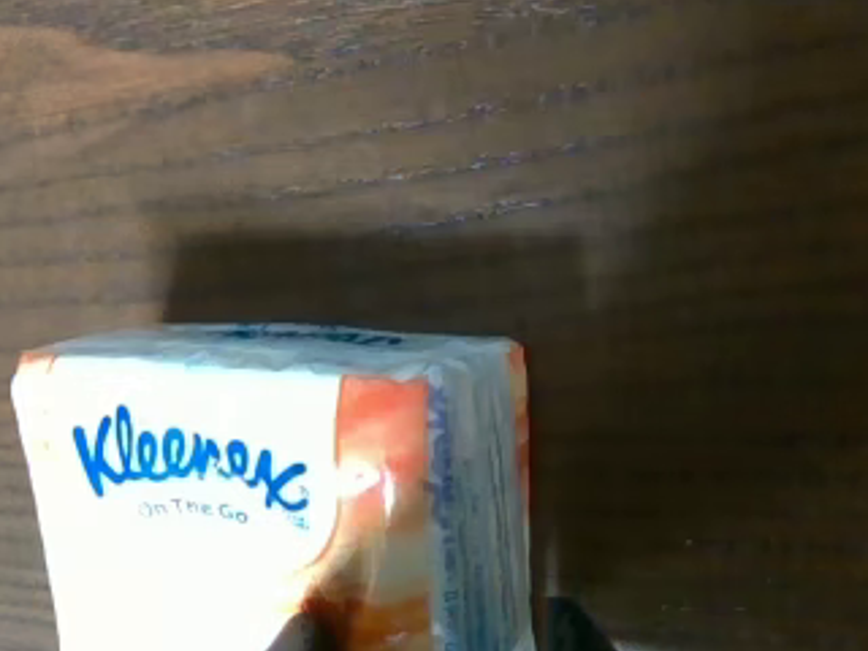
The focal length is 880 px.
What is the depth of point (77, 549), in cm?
9.8
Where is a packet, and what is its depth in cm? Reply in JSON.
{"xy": [280, 462], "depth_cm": 8.6}
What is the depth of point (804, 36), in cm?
8.4
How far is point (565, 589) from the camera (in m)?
0.103
